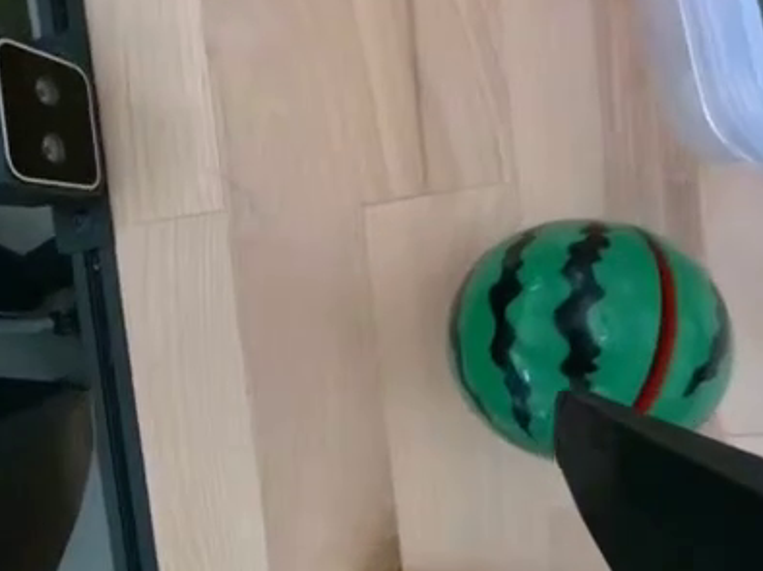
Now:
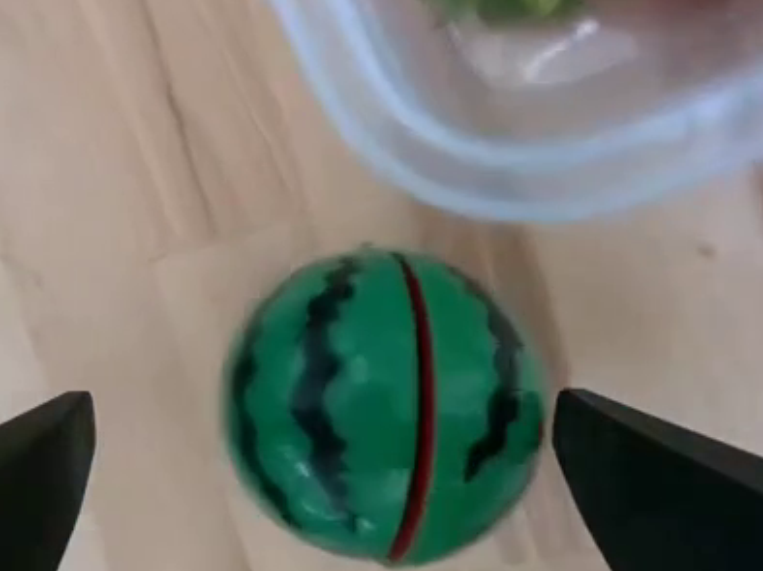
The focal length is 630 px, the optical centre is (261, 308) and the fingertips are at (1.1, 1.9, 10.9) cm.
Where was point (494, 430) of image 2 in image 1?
[711, 361]
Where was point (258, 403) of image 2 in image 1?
[519, 315]
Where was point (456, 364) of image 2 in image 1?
[683, 313]
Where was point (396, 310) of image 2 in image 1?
[645, 262]
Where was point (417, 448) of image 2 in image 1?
[652, 364]
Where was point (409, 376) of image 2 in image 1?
[654, 312]
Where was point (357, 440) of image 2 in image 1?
[609, 349]
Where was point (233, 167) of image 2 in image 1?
[457, 134]
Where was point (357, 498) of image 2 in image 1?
[597, 392]
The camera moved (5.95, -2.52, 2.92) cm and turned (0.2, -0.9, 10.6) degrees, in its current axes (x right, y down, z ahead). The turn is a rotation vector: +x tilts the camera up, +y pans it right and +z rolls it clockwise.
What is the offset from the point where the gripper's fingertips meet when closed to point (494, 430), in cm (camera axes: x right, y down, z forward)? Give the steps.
In image 1: (711, 361)
Lens distortion: small
Corrected for the turn = (711, 361) rotated by (-0.2, 0.9, -10.6) degrees = (728, 278)
Shift in x = 728 − 494 = 234 px
Pixels from centre = 728 − 261 = 467 px
Depth = (focal length × move right − pixels from centre × move ahead) / shift = (630 × 5.95 − 467 × 2.92) / 234 = (3748.5 − 1363.64) / 234 = 2384.86 / 234 = 10.2 cm
Right of the camera = (x − centre x) × depth / focal length = (494 − 261) × 10.2 / 630 = 3.8 cm
Down from the camera = (y − centre y) × depth / focal length = (430 − 308) × 10.2 / 630 = 2.0 cm
Offset = (right, down, depth) − fingertips = (3.8, 2.0, 10.2) − (1.1, 1.9, 10.9) = (2.7, 0.1, -0.7) cm
Between the fingers? maybe
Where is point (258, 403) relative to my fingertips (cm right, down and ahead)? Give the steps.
In image 1: (519, 315)
Lens distortion: small
Corrected for the turn = (519, 315) rotated by (-0.2, 0.9, -10.6) degrees = (528, 268)
Shift in x = 528 − 258 = 270 px
Pixels from centre = 528 − 261 = 267 px
Depth = (focal length × move right − pixels from centre × move ahead) / shift = (630 × 5.95 − 267 × 2.92) / 270 = (3748.5 − 779.64) / 270 = 2968.86 / 270 = 11.0 cm
Right of the camera = (x − centre x) × depth / focal length = (258 − 261) × 11.0 / 630 = -0.1 cm
Down from the camera = (y − centre y) × depth / focal length = (403 − 308) × 11.0 / 630 = 1.7 cm
Offset = (right, down, depth) − fingertips = (-0.1, 1.7, 11.0) − (1.1, 1.9, 10.9) = (-1.2, -0.2, 0.1) cm
Between the fingers? yes
